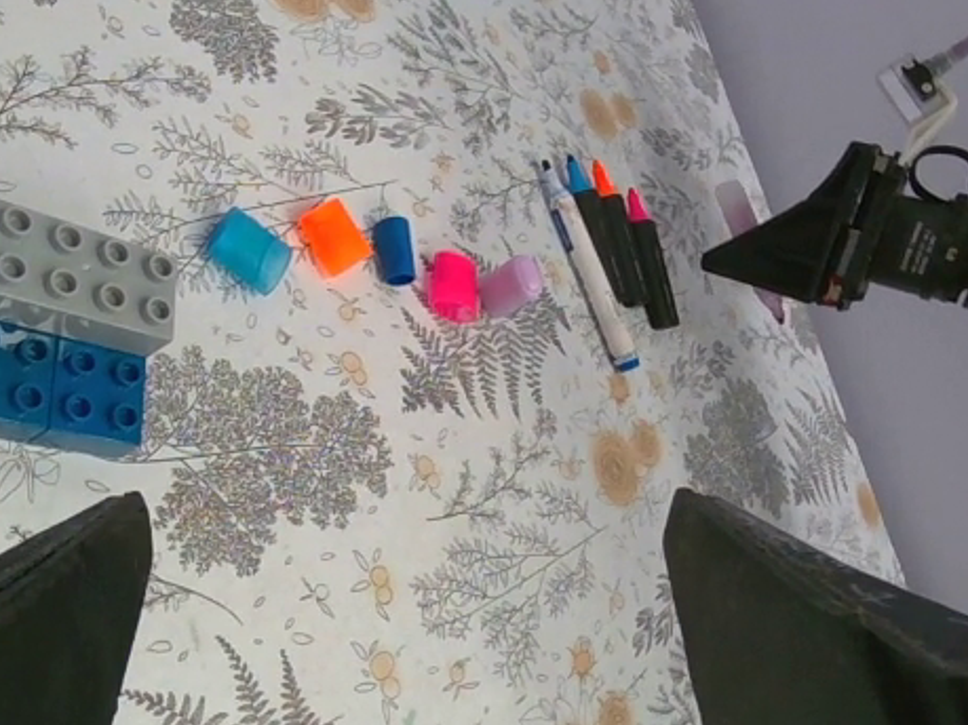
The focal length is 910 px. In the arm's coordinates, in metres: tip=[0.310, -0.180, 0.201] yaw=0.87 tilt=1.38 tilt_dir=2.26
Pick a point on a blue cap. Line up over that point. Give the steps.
Blue cap: pixel (249, 249)
Going straight down, the gripper lands at: (3, 655)
Error right in the picture: about 0.060 m
Error up in the picture: about 0.167 m
Picture right, in the arm's axes = (cos(yaw), sin(yaw)) = (cos(0.87), sin(0.87)) = (0.645, 0.764)
Picture up, in the arm's axes = (-sin(yaw), cos(yaw)) = (-0.764, 0.645)
Move = error right * picture right + error up * picture up = 0.060 * (0.645, 0.764) + 0.167 * (-0.764, 0.645) = (-0.089, 0.154) m
Goal = tip + move = (0.310, -0.180) + (-0.089, 0.154) = (0.221, -0.026) m
Length of the move = sqrt((-0.089)^2 + 0.154^2) = 0.178 m
Lined up before moving (within 0.02 m)? 0.178 >= 0.02, so no
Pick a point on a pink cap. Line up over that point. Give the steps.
Pink cap: pixel (454, 266)
Going straight down, the gripper lands at: (3, 655)
Error right in the picture: about 0.177 m
Error up in the picture: about 0.211 m
Picture right, in the arm's axes = (cos(yaw), sin(yaw)) = (cos(0.87), sin(0.87)) = (0.645, 0.764)
Picture up, in the arm's axes = (-sin(yaw), cos(yaw)) = (-0.764, 0.645)
Move = error right * picture right + error up * picture up = 0.177 * (0.645, 0.764) + 0.211 * (-0.764, 0.645) = (-0.047, 0.271) m
Goal = tip + move = (0.310, -0.180) + (-0.047, 0.271) = (0.263, 0.091) m
Length of the move = sqrt((-0.047)^2 + 0.271^2) = 0.275 m
Lined up before moving (within 0.02 m)? 0.275 >= 0.02, so no
